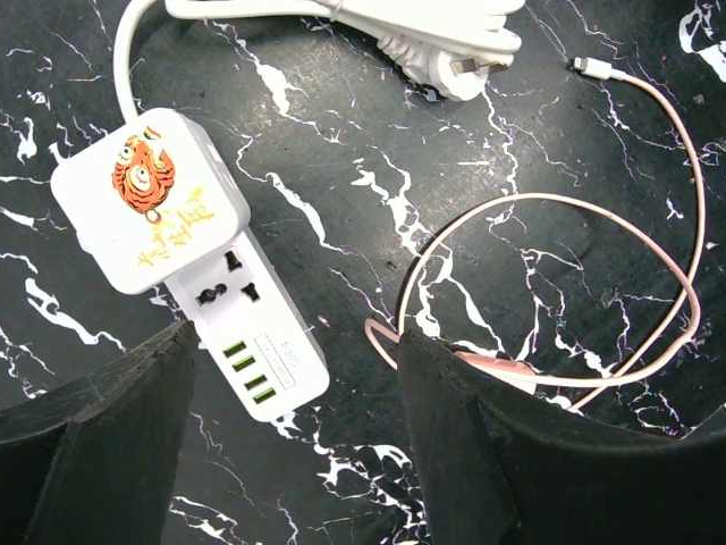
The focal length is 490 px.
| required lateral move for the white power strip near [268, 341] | Left. |
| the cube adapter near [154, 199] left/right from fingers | Left: 53 millimetres. |
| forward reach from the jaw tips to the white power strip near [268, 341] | 58 millimetres. |
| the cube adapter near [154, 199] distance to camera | 181 millimetres. |
